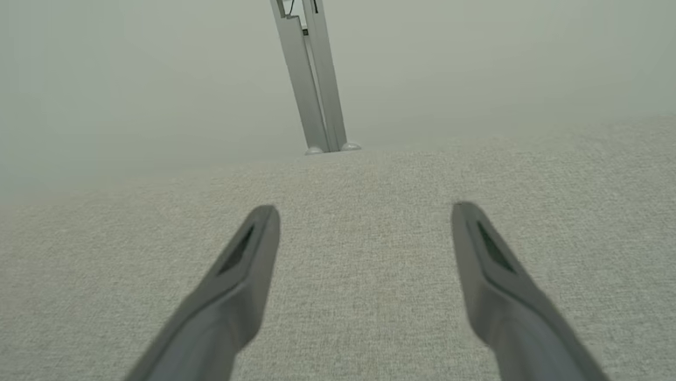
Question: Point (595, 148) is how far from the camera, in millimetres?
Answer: Approximately 380 mm

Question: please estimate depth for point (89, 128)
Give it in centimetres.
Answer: Approximately 81.6 cm

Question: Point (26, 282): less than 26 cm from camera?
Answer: Nope

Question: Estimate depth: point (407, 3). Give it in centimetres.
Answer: Approximately 63.7 cm

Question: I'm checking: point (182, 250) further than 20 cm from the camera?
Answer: Yep

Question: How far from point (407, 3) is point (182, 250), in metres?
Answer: Approximately 0.493 m

